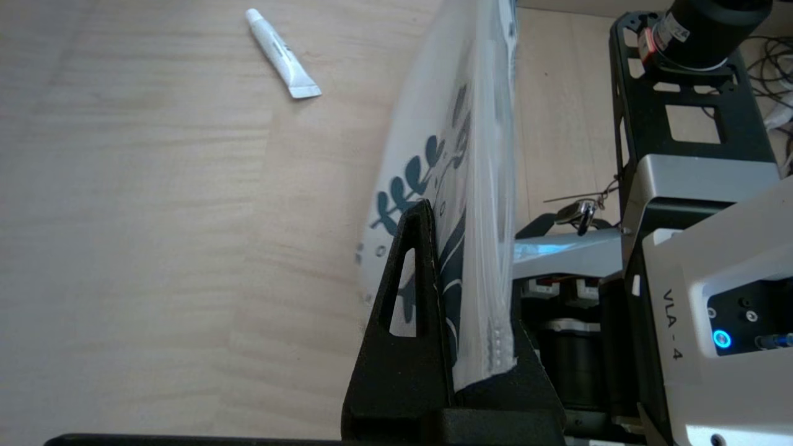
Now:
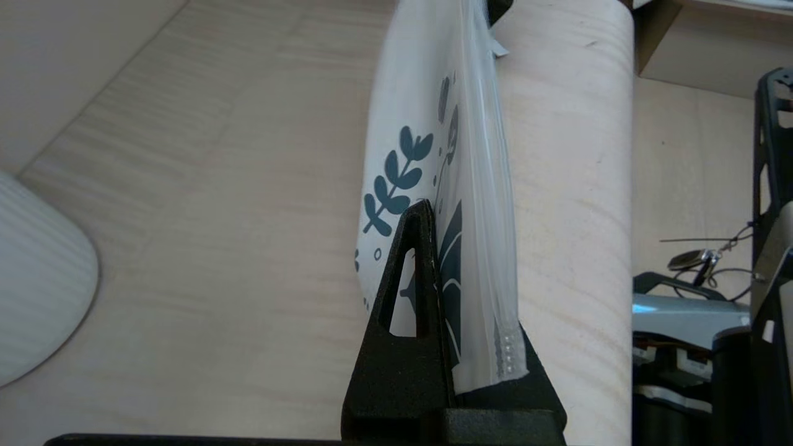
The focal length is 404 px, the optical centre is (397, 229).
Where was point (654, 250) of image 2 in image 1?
[548, 183]
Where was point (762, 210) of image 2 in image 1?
[623, 163]
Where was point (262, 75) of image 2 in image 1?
[23, 152]
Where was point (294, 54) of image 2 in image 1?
[64, 113]
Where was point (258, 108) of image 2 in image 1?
[22, 204]
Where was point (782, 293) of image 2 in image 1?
[644, 246]
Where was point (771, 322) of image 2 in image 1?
[637, 276]
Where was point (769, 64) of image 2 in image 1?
out of view
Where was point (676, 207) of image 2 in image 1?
[564, 137]
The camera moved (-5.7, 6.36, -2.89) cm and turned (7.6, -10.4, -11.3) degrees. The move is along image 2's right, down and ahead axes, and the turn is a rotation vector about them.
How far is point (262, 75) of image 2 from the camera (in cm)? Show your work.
Match in image 1: (23, 152)
Lens distortion: small
With the camera's turn undone = (23, 152) rotated by (-7.6, 10.4, 11.3) degrees = (160, 158)
Parallax in x = 160 - 262 = -102 px
Pixels from centre = 160 - 397 = -237 px
Depth = (focal length * move right - pixels from centre * move ahead) / parallax = (404 * (-5.7) - (-237) * (-2.89)) / (-102) = (-2302.8 - 684.93) / (-102) = -2987.73 / (-102) = 29.3 cm
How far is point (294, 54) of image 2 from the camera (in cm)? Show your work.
Match in image 1: (64, 113)
Lens distortion: small
With the camera's turn undone = (64, 113) rotated by (-7.6, 10.4, 11.3) degrees = (199, 132)
Parallax in x = 199 - 294 = -95 px
Pixels from centre = 199 - 397 = -198 px
Depth = (focal length * move right - pixels from centre * move ahead) / parallax = (404 * (-5.7) - (-198) * (-2.89)) / (-95) = (-2302.8 - 572.22) / (-95) = -2875.02 / (-95) = 30.3 cm
